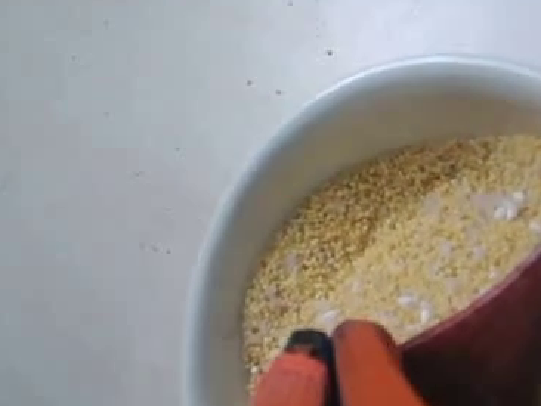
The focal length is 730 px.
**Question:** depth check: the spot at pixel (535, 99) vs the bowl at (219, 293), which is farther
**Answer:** The bowl at (219, 293).

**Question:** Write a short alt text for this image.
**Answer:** Yellow grains in a white bowl

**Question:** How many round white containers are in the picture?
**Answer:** There is one round white container.

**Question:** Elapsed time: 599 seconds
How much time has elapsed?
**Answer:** The elapsed time is 599 seconds.

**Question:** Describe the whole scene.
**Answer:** A white bowl filled with small yellow grains, with some white bits mixed in, sits on a pale surface. Orange-red gripper fingers and a dark red object reach over it from the bottom of the view. A few tiny dark specks are scattered on the surface beside the bowl.

